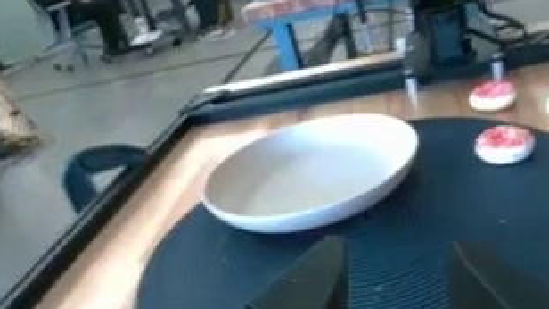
- So how far away from us is pixel (382, 95) in this picture? Round it.
- In camera coordinates, pixel (382, 95) has a depth of 74 centimetres.
- I'm trying to figure out if pixel (462, 154) or pixel (298, 16) is closer to the camera. Which?
- In this photo, of pixel (462, 154) and pixel (298, 16), the one closer to the camera is pixel (462, 154).
- What depth would a depth sensor at the camera report for pixel (362, 236)? Round it.
- The depth of pixel (362, 236) is 44 centimetres.
- Distance from pixel (350, 116) to pixel (298, 16)? Round it.
- The straight-line distance between pixel (298, 16) and pixel (350, 116) is 131 centimetres.
